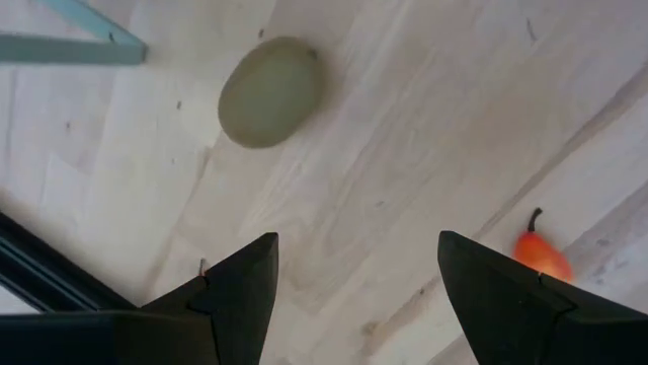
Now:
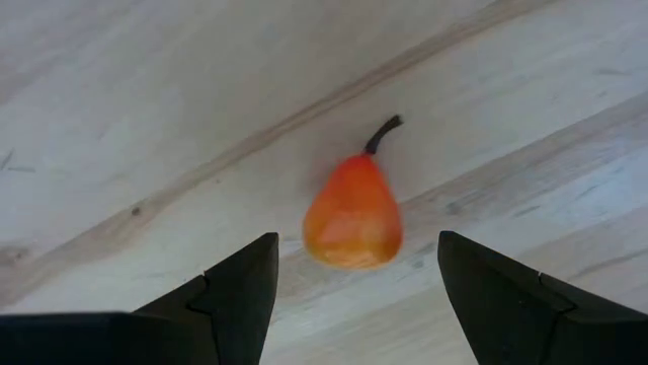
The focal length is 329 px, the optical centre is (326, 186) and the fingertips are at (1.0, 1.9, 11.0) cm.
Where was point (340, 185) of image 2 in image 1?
[522, 251]
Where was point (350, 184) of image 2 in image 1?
[527, 249]
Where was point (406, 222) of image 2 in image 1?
[571, 261]
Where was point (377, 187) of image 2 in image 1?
[542, 247]
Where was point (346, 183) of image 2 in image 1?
[525, 249]
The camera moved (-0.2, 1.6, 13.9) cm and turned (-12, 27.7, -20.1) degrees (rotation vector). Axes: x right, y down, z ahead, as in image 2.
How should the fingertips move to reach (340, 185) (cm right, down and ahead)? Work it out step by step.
In image 1: (522, 251)
Lens distortion: small, but the point shifts too little to triangulate reliably
Estimated depth: about 10.4 cm
Right of the camera = (x - centre x) * depth / focal length = (340 - 326) * 10.4 / 329 = 0.4 cm
Down from the camera = (y - centre y) * depth / focal length = (185 - 186) * 10.4 / 329 = 0.0 cm
From the fingertips = (right, down, depth) - fingertips = (0.4, 0.0, 10.4) - (1.0, 1.9, 11.0) = (-0.6, -1.9, -0.6) cm
Between the fingers? no
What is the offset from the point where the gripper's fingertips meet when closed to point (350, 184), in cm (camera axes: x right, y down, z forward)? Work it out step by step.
In image 1: (527, 249)
Lens distortion: small, but the point shifts too little to triangulate reliably
Estimated depth: about 10.3 cm
Right of the camera = (x - centre x) * depth / focal length = (350 - 326) * 10.3 / 329 = 0.8 cm
Down from the camera = (y - centre y) * depth / focal length = (184 - 186) * 10.3 / 329 = -0.1 cm
From the fingertips = (right, down, depth) - fingertips = (0.8, -0.1, 10.3) - (1.0, 1.9, 11.0) = (-0.2, -2.0, -0.7) cm
Between the fingers? no
